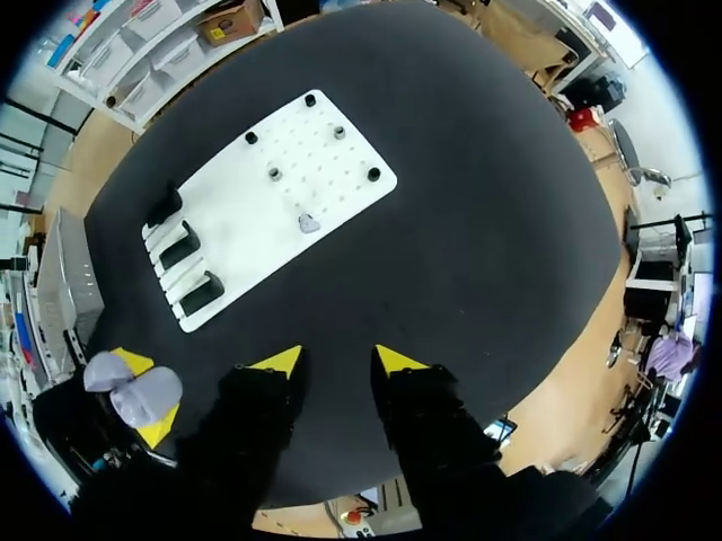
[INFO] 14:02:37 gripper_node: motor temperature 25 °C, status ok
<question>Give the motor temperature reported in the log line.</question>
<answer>25 °C</answer>
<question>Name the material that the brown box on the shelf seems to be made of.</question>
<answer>cardboard</answer>
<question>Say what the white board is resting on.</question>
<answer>the dark tabletop</answer>
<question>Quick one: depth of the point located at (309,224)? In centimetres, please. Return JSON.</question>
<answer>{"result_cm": 19.7}</answer>
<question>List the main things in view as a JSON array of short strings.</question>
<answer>["white board", "black pegs", "small grey piece", "dark table", "gripper fingers with yellow tips", "shelving unit", "cardboard box", "clear bin"]</answer>
